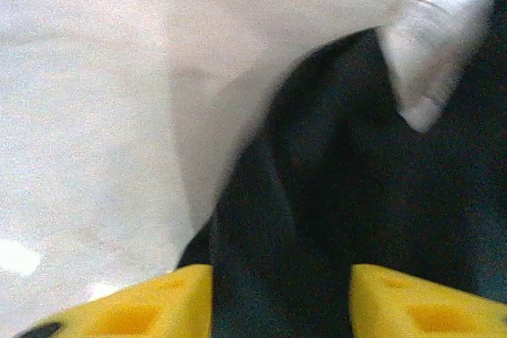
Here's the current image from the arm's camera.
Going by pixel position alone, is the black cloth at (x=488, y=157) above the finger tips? Yes.
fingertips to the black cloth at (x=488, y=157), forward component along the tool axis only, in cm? About 10.5 centimeters along the axis.
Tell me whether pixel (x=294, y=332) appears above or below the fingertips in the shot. In the shot, pixel (x=294, y=332) is below the fingertips.
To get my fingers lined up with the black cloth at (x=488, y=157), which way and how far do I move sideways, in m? Probably 0.114 meters to the right.
